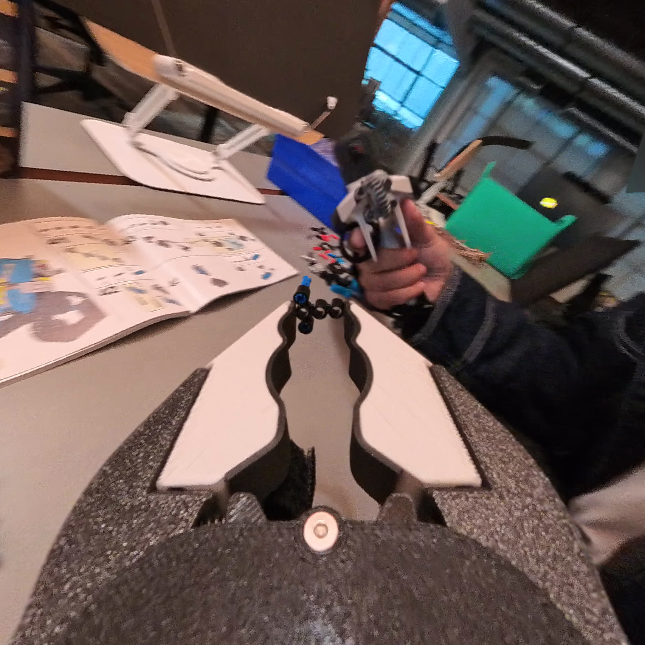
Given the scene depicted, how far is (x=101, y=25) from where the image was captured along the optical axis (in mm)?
271

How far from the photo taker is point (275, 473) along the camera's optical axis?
0.071 metres

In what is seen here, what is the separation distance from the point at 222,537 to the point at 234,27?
47.4cm

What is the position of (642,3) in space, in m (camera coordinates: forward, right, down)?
(3.330, 3.381, -3.352)

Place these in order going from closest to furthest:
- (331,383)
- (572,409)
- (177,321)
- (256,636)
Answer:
(256,636) < (177,321) < (331,383) < (572,409)

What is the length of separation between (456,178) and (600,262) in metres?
4.754

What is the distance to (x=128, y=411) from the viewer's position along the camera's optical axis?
0.187 m

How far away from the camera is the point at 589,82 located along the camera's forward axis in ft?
14.129

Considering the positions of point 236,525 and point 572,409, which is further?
point 572,409

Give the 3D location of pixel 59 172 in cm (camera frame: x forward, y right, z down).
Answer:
(32.4, -27.2, -15.4)

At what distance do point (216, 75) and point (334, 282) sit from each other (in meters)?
0.275

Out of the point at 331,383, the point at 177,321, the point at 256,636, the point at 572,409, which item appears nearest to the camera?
the point at 256,636

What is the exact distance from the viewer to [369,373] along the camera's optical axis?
94mm

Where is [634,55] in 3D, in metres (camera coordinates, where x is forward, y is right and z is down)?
(3.704, 3.687, -3.141)

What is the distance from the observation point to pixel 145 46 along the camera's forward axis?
0.298 meters

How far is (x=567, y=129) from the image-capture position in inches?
200.53

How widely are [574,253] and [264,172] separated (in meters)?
1.139

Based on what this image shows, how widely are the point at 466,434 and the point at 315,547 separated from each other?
44mm

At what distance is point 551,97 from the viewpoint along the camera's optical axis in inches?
198.87

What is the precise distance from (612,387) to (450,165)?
4.780ft

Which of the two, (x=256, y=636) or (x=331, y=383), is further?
(x=331, y=383)

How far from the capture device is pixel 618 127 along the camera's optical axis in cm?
459.2

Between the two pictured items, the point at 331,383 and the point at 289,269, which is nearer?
the point at 331,383
